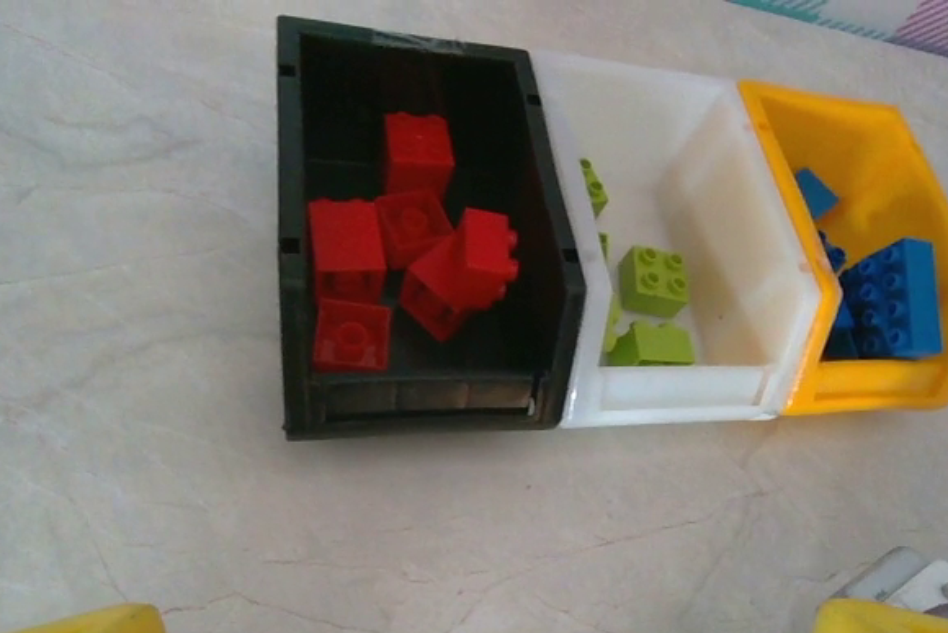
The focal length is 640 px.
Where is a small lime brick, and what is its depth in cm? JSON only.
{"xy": [652, 282], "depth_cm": 35.0}
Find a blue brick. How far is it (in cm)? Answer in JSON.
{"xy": [889, 290], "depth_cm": 34.9}
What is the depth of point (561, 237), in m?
0.269
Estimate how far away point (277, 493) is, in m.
0.273
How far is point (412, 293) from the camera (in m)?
0.313
